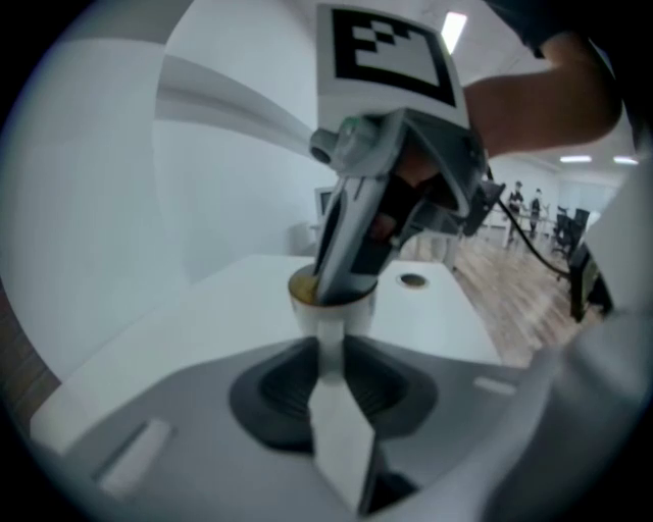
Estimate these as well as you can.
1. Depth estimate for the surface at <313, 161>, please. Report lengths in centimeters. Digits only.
135.9
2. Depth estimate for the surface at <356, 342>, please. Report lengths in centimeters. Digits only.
7.3
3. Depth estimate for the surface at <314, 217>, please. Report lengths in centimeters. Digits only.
148.2
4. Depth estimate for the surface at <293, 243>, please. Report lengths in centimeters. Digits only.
116.2
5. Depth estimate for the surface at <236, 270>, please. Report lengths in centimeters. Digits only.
41.6
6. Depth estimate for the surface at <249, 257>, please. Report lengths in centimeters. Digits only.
50.5
